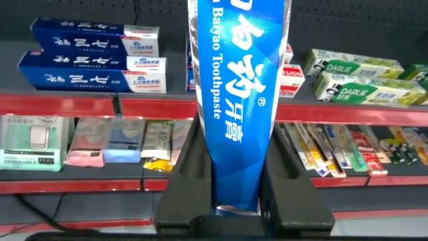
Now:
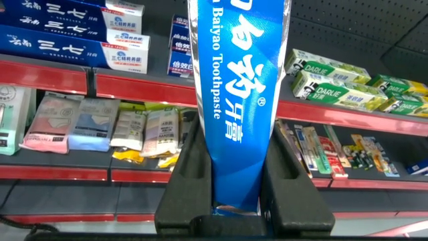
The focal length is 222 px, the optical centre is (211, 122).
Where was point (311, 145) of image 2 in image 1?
[343, 142]
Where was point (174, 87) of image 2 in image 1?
[193, 103]
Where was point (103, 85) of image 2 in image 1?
[128, 108]
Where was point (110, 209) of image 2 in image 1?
[146, 214]
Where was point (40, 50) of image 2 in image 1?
[72, 83]
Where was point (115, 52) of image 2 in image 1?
[135, 77]
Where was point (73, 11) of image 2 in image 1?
[97, 42]
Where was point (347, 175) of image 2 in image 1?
[386, 172]
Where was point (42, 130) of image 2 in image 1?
[81, 146]
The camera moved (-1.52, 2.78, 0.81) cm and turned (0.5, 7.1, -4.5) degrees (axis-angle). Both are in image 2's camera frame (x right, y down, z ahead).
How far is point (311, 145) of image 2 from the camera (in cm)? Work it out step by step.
Match in image 1: (343, 142)
Lens distortion: small
With the camera's turn undone = (343, 142) rotated by (-0.5, -7.1, 4.5) degrees = (306, 151)
Shift in y = 151 − 145 = 6 px, too small to triangulate
Depth by eye ≈ 97.2 cm
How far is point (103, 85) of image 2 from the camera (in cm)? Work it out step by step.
Match in image 1: (128, 108)
Lens distortion: small
With the camera's turn undone = (128, 108) rotated by (-0.5, -7.1, 4.5) degrees = (96, 101)
Shift in y = 101 − 85 = 16 px
Pixels from centre = 101 − 122 = -21 px
Depth = (focal length × move down − pixels from centre × move ahead) / shift = (222 × 2.78 − (-21) × 0.81) / 16 = (617.16 − (-17.01)) / 16 = 634.17 / 16 = 39.6 cm
